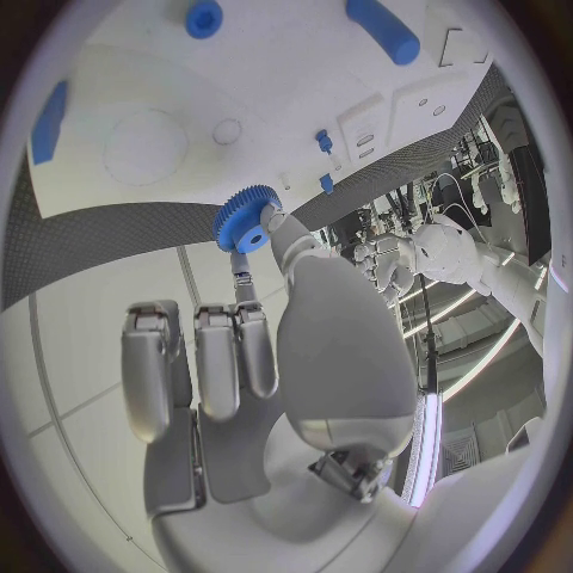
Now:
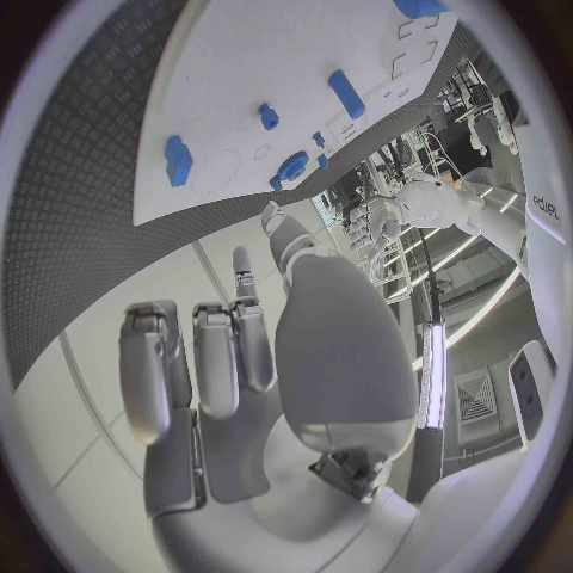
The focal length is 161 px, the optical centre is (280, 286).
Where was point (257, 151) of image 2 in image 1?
[218, 127]
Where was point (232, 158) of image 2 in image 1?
[169, 129]
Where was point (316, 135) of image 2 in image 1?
[322, 134]
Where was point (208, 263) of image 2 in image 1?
[189, 277]
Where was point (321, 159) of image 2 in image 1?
[325, 180]
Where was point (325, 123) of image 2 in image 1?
[336, 116]
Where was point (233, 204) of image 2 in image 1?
[197, 214]
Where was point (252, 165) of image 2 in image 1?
[214, 154]
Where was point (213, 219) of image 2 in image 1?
[169, 228]
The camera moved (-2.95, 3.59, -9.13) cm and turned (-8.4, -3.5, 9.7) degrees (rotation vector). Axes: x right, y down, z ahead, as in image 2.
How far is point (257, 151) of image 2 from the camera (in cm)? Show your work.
In image 1: (218, 127)
Lens distortion: too large to triangulate
Depth by eye ≈ 17.4 cm
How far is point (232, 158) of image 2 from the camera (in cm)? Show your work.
In image 1: (169, 129)
Lens distortion: too large to triangulate
Depth by eye ≈ 15.7 cm
